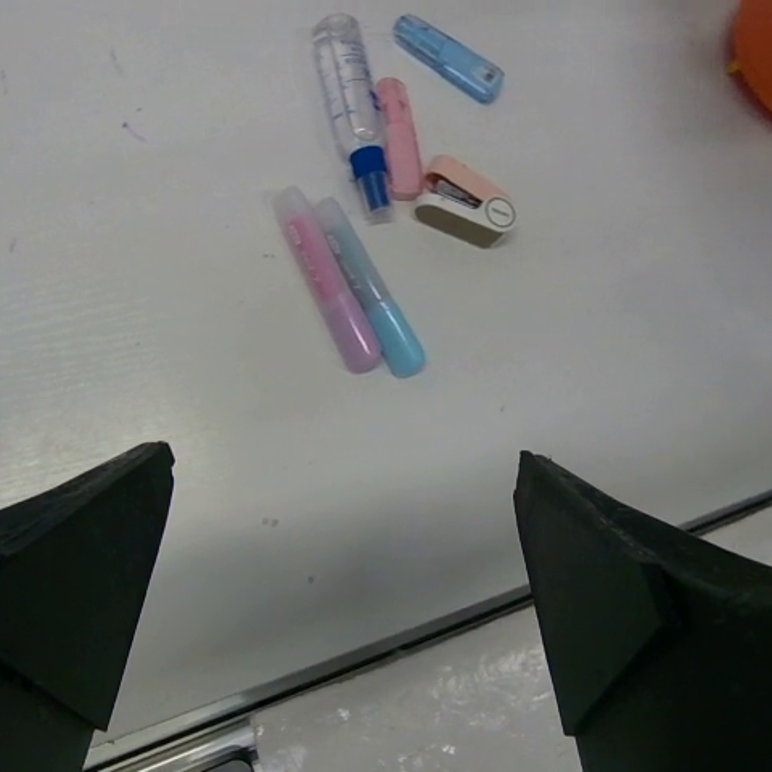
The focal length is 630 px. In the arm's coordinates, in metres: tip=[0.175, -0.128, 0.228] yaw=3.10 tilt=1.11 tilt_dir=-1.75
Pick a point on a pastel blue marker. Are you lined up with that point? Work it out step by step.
Pastel blue marker: pixel (402, 349)
Going straight down, the gripper lands at: (250, 497)
Error right in the picture ≈ 0.085 m
Error up in the picture ≈ 0.090 m
Picture right, in the arm's axes = (cos(yaw), sin(yaw)) = (cos(3.10), sin(3.10)) = (-0.999, 0.042)
Picture up, in the arm's axes = (-sin(yaw), cos(yaw)) = (-0.042, -0.999)
Move = error right · picture right + error up · picture up = 0.085 · (-0.999, 0.042) + 0.090 · (-0.042, -0.999) = (-0.089, -0.086) m
New position = tip + move = (0.175, -0.128) + (-0.089, -0.086) = (0.086, -0.214) m
Length of the move = √((-0.089)² + (-0.086)²) = 0.124 m
Lined up (within 0.02 m)? 0.124 ≥ 0.02, so no
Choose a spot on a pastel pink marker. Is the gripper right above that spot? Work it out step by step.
Pastel pink marker: pixel (353, 333)
Going straight down, the gripper lands at: (250, 497)
Error right in the picture ≈ 0.054 m
Error up in the picture ≈ 0.097 m
Picture right, in the arm's axes = (cos(yaw), sin(yaw)) = (cos(3.10), sin(3.10)) = (-0.999, 0.042)
Picture up, in the arm's axes = (-sin(yaw), cos(yaw)) = (-0.042, -0.999)
Move = error right · picture right + error up · picture up = 0.054 · (-0.999, 0.042) + 0.097 · (-0.042, -0.999) = (-0.058, -0.095) m
New position = tip + move = (0.175, -0.128) + (-0.058, -0.095) = (0.117, -0.223) m
Length of the move = √((-0.058)² + (-0.095)²) = 0.111 m
Lined up (within 0.02 m)? 0.111 ≥ 0.02, so no
